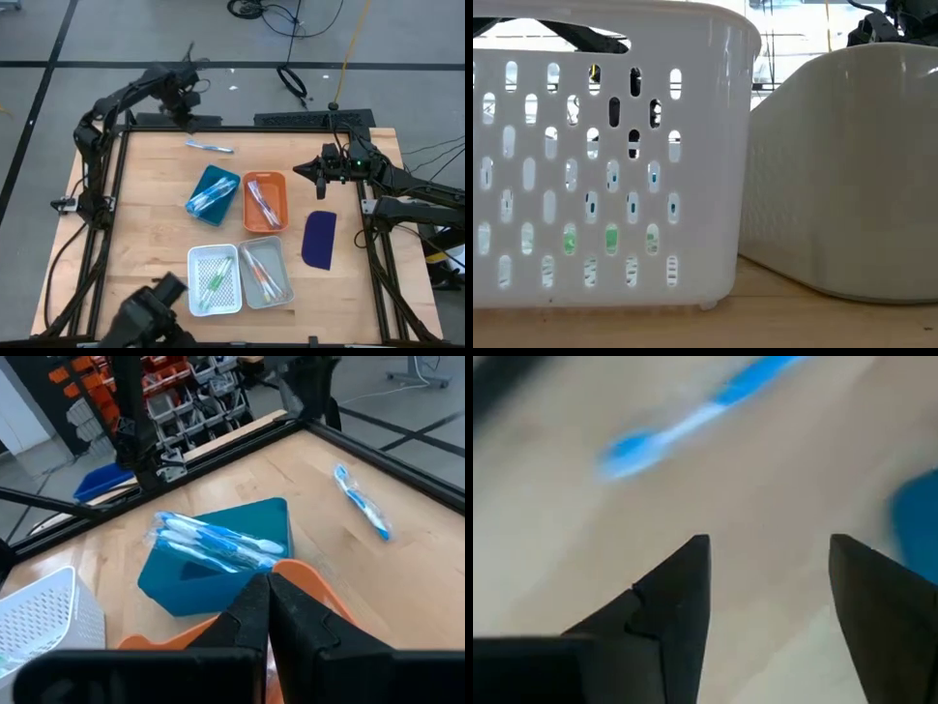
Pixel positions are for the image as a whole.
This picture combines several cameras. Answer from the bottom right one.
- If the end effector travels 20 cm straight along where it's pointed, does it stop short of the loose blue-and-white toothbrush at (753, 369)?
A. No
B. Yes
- A. No
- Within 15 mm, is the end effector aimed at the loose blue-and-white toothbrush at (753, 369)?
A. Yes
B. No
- B. No
